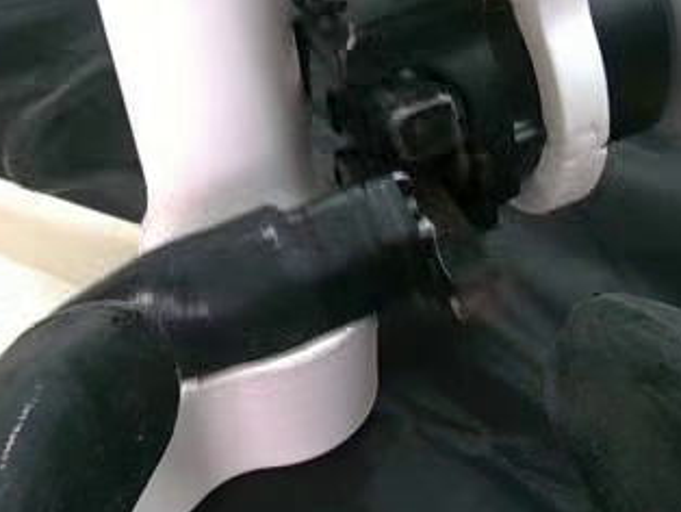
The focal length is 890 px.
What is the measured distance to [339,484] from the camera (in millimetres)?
211

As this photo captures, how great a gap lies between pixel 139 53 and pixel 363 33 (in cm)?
4.3

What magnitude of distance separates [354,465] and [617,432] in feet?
0.447

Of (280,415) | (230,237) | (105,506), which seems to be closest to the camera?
(105,506)

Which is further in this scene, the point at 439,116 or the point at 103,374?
the point at 439,116

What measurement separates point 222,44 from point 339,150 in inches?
1.47

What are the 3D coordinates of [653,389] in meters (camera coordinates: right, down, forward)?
(0.027, 0.012, 0.078)

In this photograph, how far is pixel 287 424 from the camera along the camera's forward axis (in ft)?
0.656

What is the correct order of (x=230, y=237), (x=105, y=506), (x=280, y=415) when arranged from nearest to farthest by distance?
(x=105, y=506) → (x=230, y=237) → (x=280, y=415)

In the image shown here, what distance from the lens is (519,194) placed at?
186 millimetres

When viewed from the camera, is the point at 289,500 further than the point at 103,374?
Yes

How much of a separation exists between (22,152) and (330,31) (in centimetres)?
19.6

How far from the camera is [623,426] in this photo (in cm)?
8.4

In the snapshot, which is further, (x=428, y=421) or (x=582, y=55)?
(x=428, y=421)

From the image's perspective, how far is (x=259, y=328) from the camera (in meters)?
0.156

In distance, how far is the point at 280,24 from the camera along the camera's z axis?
175mm

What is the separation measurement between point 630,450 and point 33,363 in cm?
5.6

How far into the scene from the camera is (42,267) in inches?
10.50

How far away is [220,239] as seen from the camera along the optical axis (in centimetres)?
15.8

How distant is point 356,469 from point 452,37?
0.106 meters

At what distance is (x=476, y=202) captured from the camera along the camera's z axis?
0.180m

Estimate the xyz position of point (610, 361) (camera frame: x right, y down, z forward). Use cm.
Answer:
(2.6, 1.0, 8.7)

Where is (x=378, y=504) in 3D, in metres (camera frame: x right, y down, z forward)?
(0.009, 0.059, 0.206)
